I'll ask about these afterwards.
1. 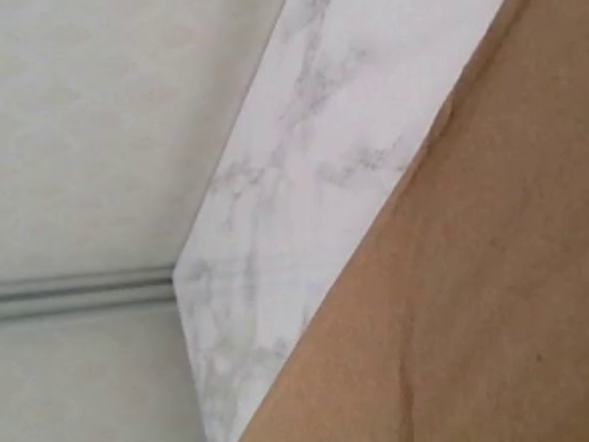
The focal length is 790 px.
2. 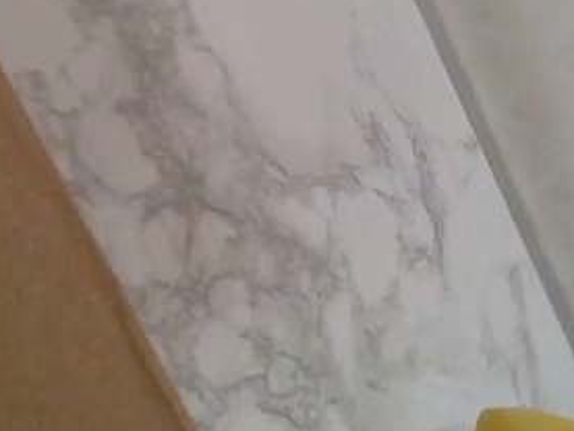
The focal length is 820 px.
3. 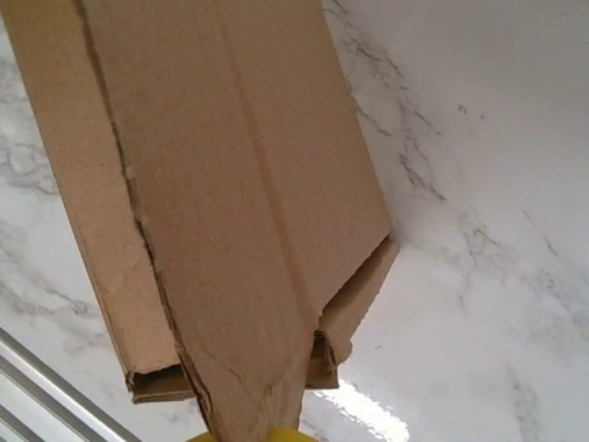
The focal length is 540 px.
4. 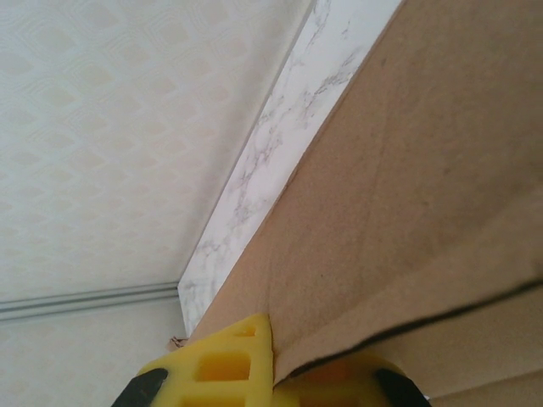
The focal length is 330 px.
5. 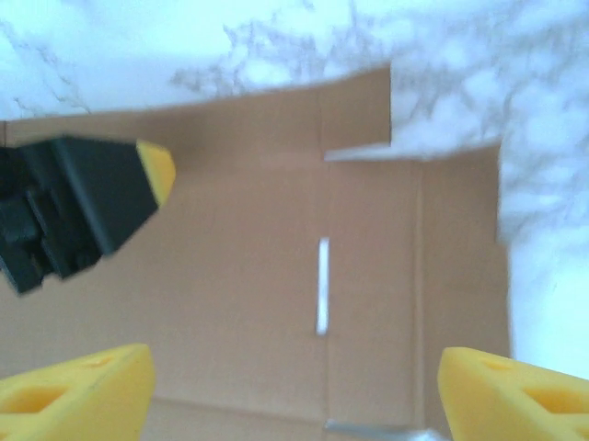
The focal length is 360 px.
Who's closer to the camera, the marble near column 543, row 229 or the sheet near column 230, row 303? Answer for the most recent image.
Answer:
the marble
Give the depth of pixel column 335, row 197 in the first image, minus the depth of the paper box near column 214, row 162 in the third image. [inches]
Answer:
15 inches
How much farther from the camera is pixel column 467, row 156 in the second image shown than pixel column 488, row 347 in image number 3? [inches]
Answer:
8 inches
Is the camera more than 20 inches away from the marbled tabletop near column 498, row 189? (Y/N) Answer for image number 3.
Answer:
N
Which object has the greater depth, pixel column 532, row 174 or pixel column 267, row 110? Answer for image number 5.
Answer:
pixel column 267, row 110
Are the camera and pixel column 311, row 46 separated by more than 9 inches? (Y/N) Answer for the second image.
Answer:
Y
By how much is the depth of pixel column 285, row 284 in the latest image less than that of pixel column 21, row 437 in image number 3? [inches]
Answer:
4 inches
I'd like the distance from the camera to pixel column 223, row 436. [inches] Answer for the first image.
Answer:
28 inches
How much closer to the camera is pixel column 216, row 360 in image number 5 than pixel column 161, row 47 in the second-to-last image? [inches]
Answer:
5 inches
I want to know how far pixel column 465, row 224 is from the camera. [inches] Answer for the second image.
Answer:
18 inches
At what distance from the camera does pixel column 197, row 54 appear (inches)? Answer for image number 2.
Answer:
12 inches
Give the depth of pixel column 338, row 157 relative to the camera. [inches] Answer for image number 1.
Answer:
18 inches
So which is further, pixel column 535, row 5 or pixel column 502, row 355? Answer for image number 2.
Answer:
pixel column 502, row 355
